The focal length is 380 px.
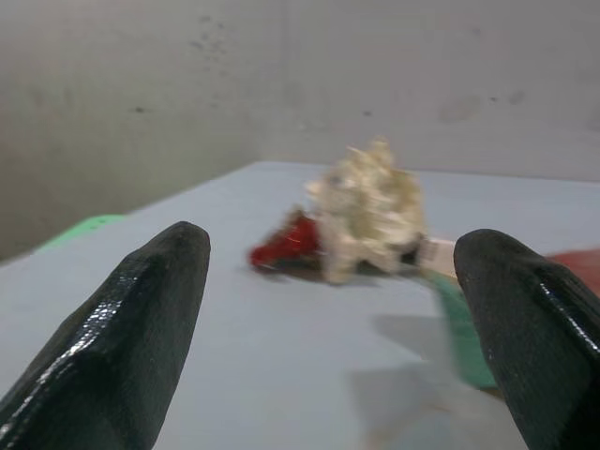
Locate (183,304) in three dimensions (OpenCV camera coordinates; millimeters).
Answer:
(-25, 18, 82)

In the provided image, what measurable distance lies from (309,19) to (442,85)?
0.324m

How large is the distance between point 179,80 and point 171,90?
3.3 centimetres

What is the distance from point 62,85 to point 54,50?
84mm

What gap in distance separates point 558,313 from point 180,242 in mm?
74

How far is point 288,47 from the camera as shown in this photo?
2.702 feet

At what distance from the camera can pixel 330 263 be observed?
1.054 feet

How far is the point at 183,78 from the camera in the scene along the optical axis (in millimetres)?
886

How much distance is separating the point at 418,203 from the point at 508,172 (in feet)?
2.060

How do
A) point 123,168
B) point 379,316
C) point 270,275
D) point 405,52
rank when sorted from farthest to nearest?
point 123,168
point 405,52
point 270,275
point 379,316

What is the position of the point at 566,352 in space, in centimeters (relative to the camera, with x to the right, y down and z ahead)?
(4.4, 2.1, 6.2)

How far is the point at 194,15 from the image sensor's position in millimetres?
842

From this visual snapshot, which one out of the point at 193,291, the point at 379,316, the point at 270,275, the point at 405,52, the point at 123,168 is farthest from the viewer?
the point at 123,168

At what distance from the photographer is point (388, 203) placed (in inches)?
14.19

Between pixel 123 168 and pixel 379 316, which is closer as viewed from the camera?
pixel 379 316

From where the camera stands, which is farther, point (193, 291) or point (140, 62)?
point (140, 62)

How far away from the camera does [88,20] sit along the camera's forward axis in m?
0.898

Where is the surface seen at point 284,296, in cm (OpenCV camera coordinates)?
(-1.1, 6.0, 30.5)

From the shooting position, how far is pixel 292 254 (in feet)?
1.080

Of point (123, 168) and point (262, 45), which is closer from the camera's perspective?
point (262, 45)

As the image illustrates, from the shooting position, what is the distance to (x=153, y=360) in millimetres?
68

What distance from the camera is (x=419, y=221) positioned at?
349mm

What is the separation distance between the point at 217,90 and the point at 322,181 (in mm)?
634
